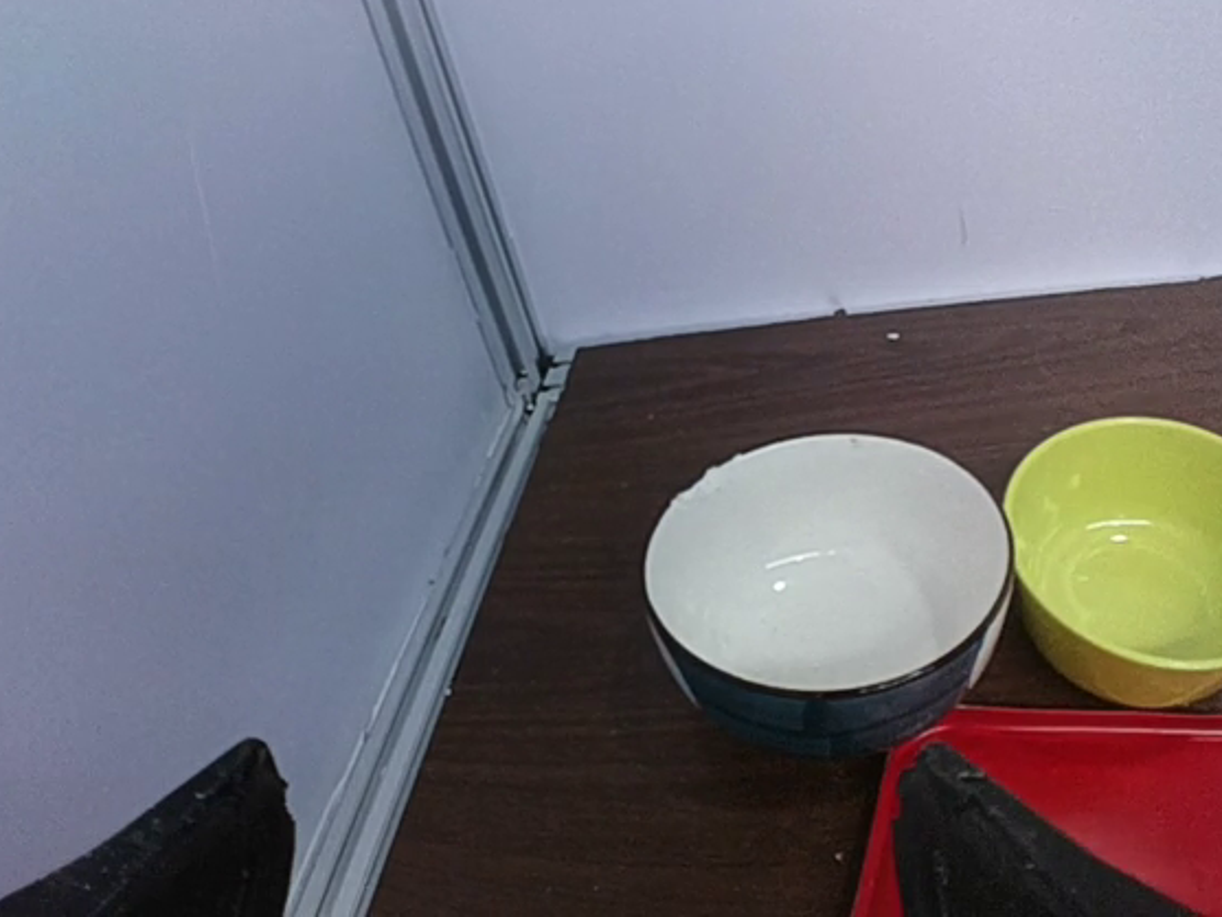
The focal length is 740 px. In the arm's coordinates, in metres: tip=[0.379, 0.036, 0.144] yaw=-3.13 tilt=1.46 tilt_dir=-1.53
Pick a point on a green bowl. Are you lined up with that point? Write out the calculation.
Green bowl: pixel (1139, 516)
Spot straight below the gripper: below the image
Offset right in the image ≈ 0.194 m
Offset up in the image ≈ 0.129 m
Image right, in the arm's axes = (cos(yaw), sin(yaw)) = (cos(-3.13), sin(-3.13)) = (-1.000, -0.012)
Image up, in the arm's axes = (-sin(yaw), cos(yaw)) = (0.012, -1.000)
Move = offset right · image right + offset up · image up = 0.194 · (-1.000, -0.012) + 0.129 · (0.012, -1.000) = (-0.192, -0.131) m
Target = tip + move = (0.379, 0.036) + (-0.192, -0.131) = (0.187, -0.095) m
Length of the move = √((-0.192)² + (-0.131)²) = 0.232 m
Lined up (within 0.02 m)? 0.232 ≥ 0.02, so no
